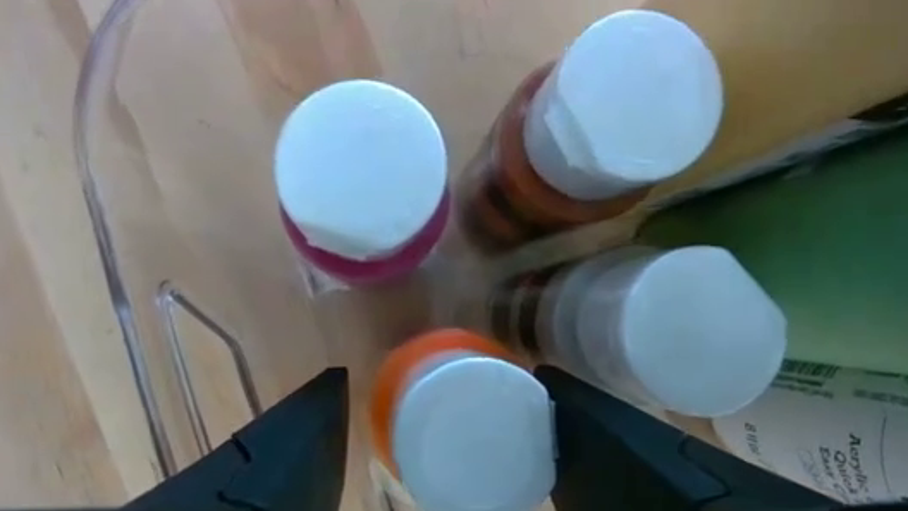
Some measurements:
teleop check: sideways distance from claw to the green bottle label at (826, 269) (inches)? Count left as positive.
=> -2.8
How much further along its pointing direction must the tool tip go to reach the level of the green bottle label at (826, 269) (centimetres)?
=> 0.6
